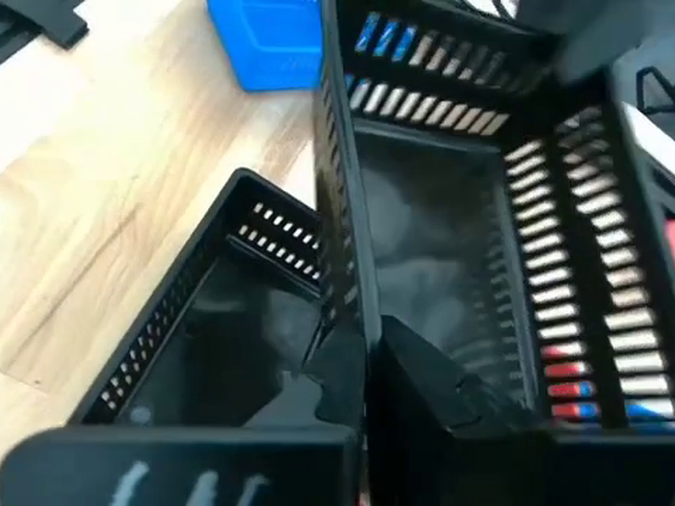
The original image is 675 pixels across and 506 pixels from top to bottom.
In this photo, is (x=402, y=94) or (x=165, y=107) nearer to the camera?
(x=402, y=94)

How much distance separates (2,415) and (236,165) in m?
0.196

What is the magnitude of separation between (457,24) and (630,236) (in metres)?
0.090

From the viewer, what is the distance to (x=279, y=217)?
0.265 metres

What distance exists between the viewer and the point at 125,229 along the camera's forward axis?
26.4 cm

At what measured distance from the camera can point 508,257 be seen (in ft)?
0.601

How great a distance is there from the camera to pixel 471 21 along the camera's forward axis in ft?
0.493

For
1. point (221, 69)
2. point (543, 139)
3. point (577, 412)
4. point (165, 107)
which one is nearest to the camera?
point (577, 412)

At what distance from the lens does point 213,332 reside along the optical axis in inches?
10.17

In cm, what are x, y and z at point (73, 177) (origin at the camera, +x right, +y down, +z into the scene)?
(-15.5, -4.4, 26.1)

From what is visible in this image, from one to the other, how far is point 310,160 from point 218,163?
0.072 m

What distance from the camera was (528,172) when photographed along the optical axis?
187mm

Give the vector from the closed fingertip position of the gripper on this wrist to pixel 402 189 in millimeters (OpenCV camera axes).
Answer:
(18, -43, 66)

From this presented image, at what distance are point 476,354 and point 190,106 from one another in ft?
0.844

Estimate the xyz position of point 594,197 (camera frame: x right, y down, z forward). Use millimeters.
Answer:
(91, -20, 165)

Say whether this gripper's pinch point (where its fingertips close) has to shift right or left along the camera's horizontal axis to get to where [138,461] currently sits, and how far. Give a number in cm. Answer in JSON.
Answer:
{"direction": "left", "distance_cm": 2.3}

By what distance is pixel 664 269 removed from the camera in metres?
0.141

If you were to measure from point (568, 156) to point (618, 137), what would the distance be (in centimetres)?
1.8

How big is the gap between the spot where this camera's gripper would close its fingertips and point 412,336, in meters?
0.019

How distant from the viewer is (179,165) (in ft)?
0.970

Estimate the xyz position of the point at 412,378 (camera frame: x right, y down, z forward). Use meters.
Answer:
(0.012, 0.020, 0.073)

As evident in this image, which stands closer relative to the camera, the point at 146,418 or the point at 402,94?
the point at 402,94

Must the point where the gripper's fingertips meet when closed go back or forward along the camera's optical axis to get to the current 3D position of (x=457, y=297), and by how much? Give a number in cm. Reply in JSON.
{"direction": "forward", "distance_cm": 5.9}

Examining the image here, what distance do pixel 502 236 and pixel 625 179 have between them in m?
0.047

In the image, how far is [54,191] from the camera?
0.253 meters

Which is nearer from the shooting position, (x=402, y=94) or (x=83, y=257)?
(x=402, y=94)

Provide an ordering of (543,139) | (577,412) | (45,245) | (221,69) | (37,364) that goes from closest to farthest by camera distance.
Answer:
(577,412)
(543,139)
(37,364)
(45,245)
(221,69)
